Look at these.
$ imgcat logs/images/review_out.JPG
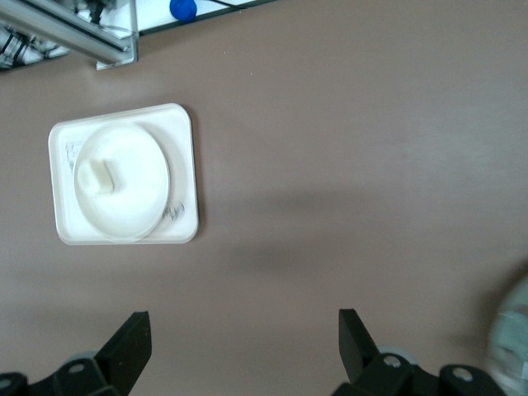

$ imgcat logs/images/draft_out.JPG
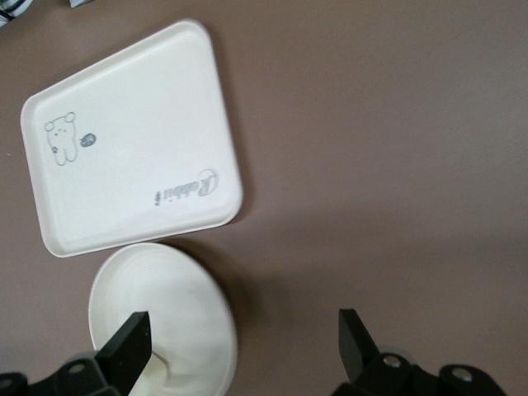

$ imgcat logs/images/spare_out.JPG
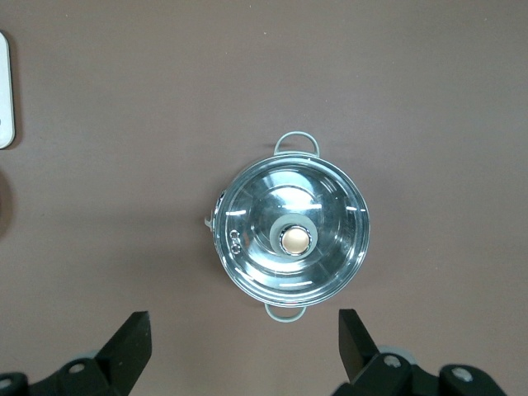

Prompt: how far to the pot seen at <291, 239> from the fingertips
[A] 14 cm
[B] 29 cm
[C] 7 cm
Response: B

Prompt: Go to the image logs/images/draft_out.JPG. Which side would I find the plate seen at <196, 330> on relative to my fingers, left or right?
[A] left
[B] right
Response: A

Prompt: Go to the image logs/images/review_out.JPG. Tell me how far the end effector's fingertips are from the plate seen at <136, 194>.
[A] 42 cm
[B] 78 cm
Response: A

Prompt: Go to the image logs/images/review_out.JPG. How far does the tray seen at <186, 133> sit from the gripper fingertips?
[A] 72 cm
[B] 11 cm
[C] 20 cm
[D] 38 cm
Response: D

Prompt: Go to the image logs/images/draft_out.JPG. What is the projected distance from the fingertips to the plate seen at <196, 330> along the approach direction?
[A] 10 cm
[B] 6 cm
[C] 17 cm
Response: C

